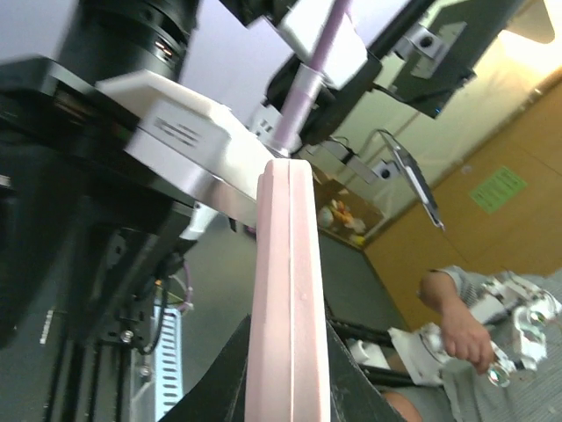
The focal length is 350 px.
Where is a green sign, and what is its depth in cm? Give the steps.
Position in the image: (498, 187)
Endpoints: (488, 177), (507, 201)
Apparent size = √((507 - 488)² + (201 - 177)²) = 31 px
Physical size ≈ 29.2 cm
Distance from the camera = focal length · physical size / apparent size = 350 · 29.2 / 31 = 329.7 cm
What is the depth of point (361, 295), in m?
3.19
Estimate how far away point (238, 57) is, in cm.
65.1
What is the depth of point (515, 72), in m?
3.04
